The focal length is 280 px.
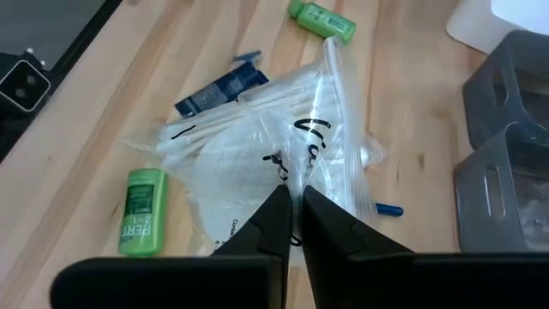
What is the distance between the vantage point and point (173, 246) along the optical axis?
10.65 inches

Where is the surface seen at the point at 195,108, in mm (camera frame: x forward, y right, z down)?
(329, -92, -52)

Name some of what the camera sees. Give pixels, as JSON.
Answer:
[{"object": "clear packet", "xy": [256, 154]}, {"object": "bag", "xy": [292, 190]}]

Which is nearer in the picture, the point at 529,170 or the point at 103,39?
the point at 529,170

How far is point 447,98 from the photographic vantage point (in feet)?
1.24

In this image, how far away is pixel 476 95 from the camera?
35.3cm

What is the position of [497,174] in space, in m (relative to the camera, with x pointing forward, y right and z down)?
(0.255, 0.206, 0.020)

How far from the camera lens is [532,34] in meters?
0.32

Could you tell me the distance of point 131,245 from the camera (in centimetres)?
24.6

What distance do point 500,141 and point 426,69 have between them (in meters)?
0.17

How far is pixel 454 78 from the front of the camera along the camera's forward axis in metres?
0.39

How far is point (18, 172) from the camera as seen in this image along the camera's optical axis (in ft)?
0.94

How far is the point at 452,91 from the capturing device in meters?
0.38

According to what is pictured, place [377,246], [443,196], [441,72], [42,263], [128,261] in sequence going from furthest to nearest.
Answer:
[441,72]
[443,196]
[42,263]
[377,246]
[128,261]

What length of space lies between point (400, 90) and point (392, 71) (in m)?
0.03

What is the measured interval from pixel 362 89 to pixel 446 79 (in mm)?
130

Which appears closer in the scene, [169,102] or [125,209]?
[125,209]

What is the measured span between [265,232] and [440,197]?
314 mm
